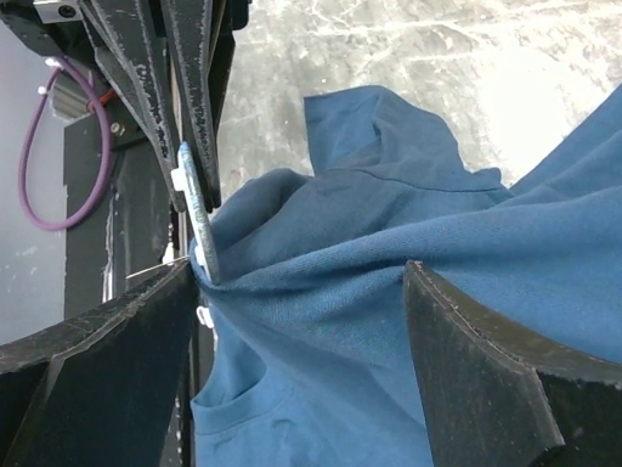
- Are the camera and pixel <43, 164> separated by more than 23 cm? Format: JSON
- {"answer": true}
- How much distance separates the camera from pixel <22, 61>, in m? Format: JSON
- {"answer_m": 0.542}
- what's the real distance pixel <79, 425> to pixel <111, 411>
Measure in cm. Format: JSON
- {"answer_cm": 1.2}
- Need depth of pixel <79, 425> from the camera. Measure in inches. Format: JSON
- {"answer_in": 3.1}
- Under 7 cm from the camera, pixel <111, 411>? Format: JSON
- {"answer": false}
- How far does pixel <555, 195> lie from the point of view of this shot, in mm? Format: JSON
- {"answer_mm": 264}
